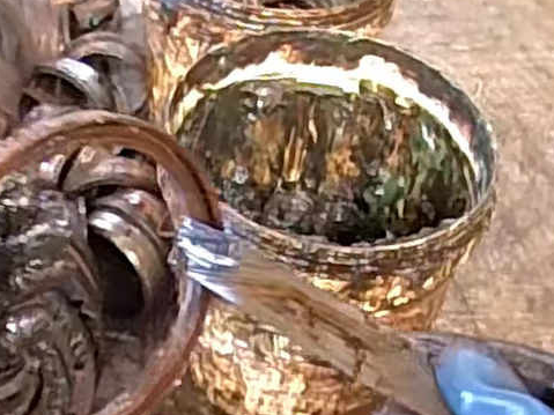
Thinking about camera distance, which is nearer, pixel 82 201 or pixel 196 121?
pixel 196 121

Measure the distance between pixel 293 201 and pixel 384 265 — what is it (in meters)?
0.298

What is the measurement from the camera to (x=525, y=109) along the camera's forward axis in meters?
1.220

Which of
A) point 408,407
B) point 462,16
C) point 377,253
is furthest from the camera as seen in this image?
point 462,16

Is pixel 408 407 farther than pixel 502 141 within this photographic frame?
No

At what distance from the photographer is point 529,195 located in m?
1.113

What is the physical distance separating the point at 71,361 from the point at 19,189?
424 mm

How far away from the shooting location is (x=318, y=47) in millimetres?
827

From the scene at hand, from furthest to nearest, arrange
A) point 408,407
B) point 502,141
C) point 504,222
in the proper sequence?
point 502,141 → point 504,222 → point 408,407

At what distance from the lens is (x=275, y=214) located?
923 millimetres

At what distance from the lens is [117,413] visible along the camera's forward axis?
467mm

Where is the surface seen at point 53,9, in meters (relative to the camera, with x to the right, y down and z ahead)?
(-0.289, -0.256, 1.069)

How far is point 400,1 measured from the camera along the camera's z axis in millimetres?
1378

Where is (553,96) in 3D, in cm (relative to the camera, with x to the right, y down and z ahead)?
(42.2, -17.0, 124.2)

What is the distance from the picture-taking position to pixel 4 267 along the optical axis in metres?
0.393

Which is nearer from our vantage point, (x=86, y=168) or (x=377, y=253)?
(x=377, y=253)

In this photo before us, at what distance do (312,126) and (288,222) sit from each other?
0.111 meters

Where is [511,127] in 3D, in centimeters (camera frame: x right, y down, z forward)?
(34.7, -11.8, 120.4)

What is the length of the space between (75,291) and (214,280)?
36.0 cm

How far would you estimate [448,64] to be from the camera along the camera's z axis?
1281 millimetres

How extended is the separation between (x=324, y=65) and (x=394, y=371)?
1.652ft

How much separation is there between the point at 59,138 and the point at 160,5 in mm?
512

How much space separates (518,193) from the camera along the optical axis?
3.652 ft
